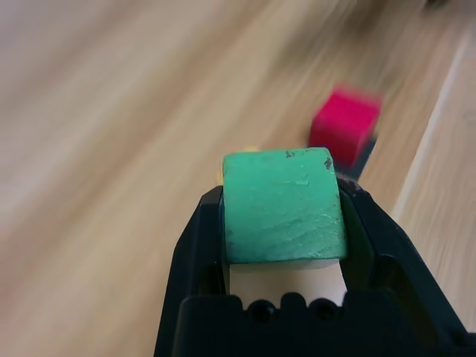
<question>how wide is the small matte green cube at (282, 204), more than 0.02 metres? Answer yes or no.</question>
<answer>yes</answer>
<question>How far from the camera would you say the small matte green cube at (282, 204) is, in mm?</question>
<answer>109 millimetres</answer>
